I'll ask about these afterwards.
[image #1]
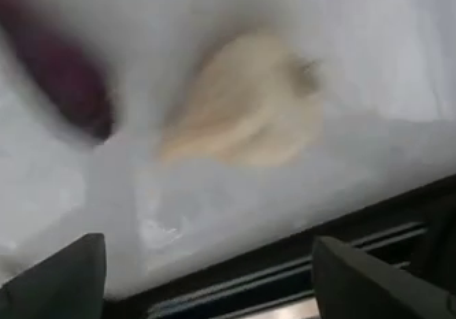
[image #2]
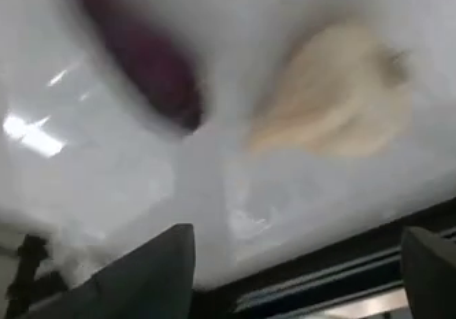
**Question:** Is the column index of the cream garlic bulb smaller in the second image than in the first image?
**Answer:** No.

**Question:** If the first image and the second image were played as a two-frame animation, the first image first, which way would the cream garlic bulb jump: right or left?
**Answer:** Right.

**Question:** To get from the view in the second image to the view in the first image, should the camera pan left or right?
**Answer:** Right.

